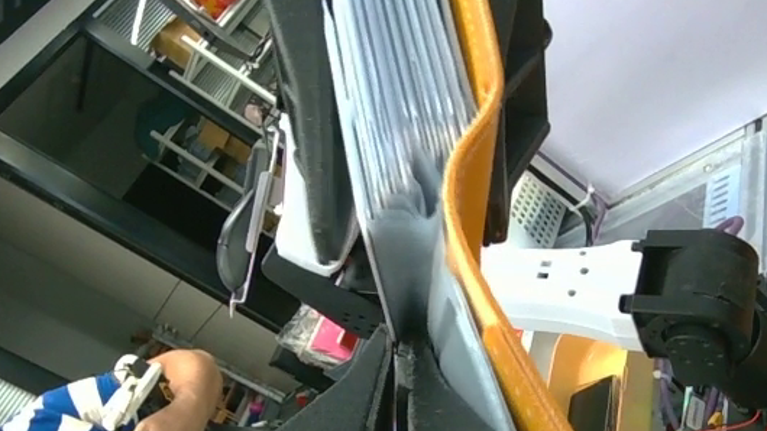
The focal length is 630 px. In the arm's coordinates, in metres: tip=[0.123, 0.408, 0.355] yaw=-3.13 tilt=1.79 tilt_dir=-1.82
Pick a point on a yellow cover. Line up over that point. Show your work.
Yellow cover: at (541, 423)
Where the gripper would land: below the image
Error right in the image ≈ 0.034 m
Error up in the image ≈ -0.052 m, ignoring height (the point only appears above the landing spot because of the viewpoint)
Image right, in the arm's axes = (cos(yaw), sin(yaw)) = (cos(-3.13), sin(-3.13)) = (-1.000, -0.012)
Image up, in the arm's axes = (-sin(yaw), cos(yaw)) = (0.012, -1.000)
Move = error right · image right + error up · image up = 0.034 · (-1.000, -0.012) + (-0.052) · (0.012, -1.000) = (-0.035, 0.052) m
Goal = tip + move = (0.123, 0.408) + (-0.035, 0.052) = (0.088, 0.460) m
Distance to move = √((-0.035)² + 0.052²) = 0.063 m
Lined up already (within 0.02 m)? 0.063 ≥ 0.02, so no
